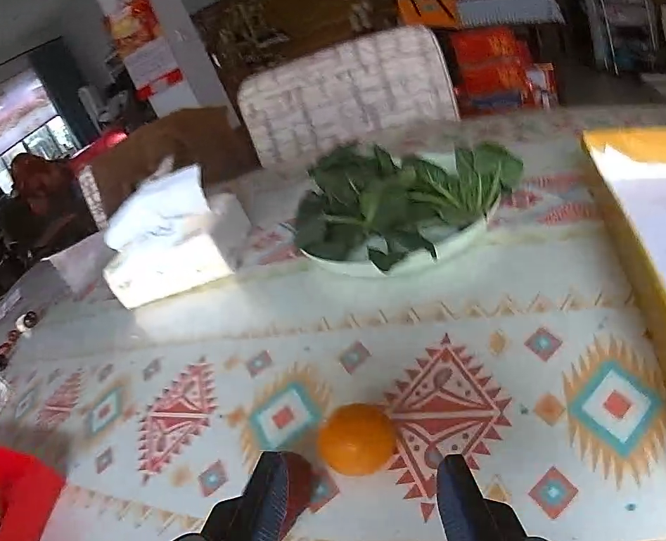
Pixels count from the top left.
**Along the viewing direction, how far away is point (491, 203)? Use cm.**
29.5

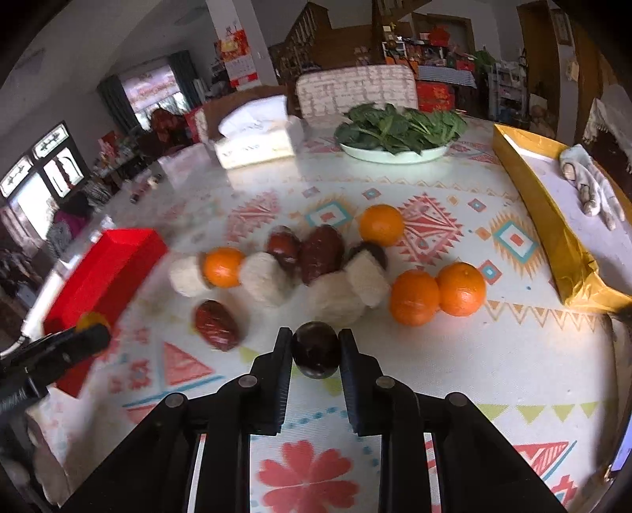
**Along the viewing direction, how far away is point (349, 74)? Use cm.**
60.1

